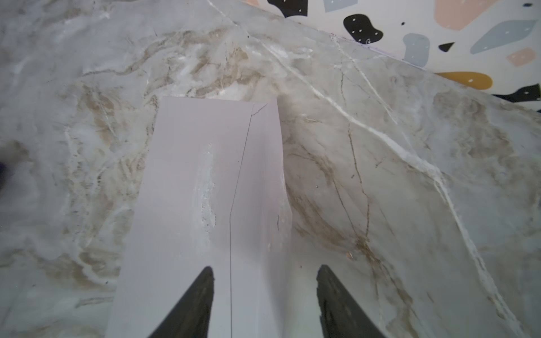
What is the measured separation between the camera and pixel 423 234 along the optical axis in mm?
165

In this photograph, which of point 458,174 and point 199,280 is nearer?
point 199,280

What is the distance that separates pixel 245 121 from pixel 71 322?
7.86 inches

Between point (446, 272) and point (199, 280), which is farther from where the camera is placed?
point (446, 272)

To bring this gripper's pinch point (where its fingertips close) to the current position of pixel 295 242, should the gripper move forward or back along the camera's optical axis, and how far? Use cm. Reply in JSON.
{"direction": "forward", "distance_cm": 6.5}

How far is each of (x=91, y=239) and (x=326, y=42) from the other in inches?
11.71

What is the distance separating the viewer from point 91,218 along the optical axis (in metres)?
0.160

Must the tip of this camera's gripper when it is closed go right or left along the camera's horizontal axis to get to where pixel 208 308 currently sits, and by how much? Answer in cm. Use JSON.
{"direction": "left", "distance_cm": 2.5}

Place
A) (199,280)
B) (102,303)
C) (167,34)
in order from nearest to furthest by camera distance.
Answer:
1. (199,280)
2. (102,303)
3. (167,34)

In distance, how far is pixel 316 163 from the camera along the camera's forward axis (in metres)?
0.181

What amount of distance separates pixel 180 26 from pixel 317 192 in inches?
9.37

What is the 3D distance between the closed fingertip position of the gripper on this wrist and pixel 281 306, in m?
0.073

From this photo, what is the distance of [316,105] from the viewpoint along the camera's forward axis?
0.652 feet

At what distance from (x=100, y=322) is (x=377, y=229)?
227mm

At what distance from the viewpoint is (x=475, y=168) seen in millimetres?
184

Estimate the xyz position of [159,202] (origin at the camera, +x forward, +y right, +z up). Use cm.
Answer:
(16.6, -9.2, -2.9)

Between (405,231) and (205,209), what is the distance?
0.175 m

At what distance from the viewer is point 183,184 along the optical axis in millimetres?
171

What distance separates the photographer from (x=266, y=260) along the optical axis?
0.155m

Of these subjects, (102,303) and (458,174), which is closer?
(102,303)

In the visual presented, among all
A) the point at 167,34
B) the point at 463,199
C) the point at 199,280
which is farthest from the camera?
the point at 167,34

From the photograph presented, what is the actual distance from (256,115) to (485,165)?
0.229 metres

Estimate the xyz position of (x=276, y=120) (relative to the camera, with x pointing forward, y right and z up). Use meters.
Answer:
(0.192, 0.010, 0.044)

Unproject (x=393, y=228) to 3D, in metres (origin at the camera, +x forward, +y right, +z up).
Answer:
(0.166, 0.111, -0.050)

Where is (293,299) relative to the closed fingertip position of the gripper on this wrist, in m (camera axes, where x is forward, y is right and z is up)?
(0.053, 0.022, -0.046)

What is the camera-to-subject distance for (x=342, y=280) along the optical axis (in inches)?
6.00

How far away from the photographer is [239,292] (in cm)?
14.8
